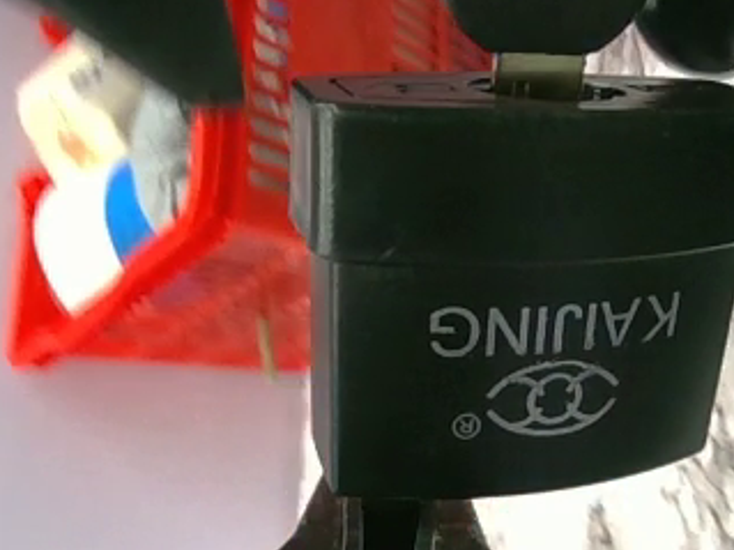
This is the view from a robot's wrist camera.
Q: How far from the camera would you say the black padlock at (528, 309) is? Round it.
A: approximately 10 cm
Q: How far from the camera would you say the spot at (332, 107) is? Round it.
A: approximately 9 cm
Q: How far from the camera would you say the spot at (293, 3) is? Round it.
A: approximately 53 cm
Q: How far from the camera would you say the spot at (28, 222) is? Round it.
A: approximately 72 cm
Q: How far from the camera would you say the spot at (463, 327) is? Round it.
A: approximately 10 cm
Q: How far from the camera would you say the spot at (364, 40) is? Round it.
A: approximately 57 cm
